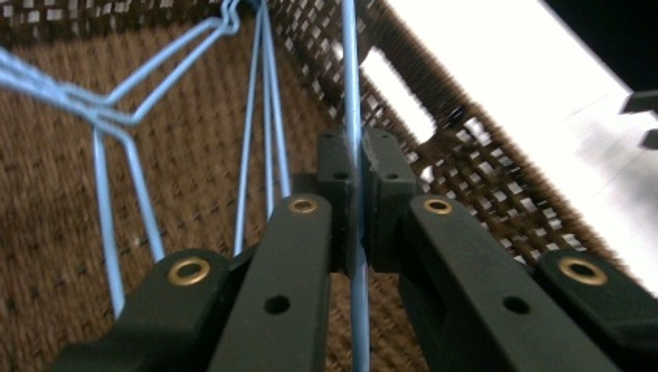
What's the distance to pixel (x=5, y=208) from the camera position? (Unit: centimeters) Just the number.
18.7
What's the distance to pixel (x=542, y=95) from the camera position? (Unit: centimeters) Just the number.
45.2
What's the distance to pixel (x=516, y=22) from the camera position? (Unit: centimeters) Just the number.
52.8
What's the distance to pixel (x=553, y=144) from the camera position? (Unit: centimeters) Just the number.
40.7
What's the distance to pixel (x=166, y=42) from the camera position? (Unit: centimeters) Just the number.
27.6
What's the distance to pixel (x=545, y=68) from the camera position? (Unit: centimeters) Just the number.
48.9
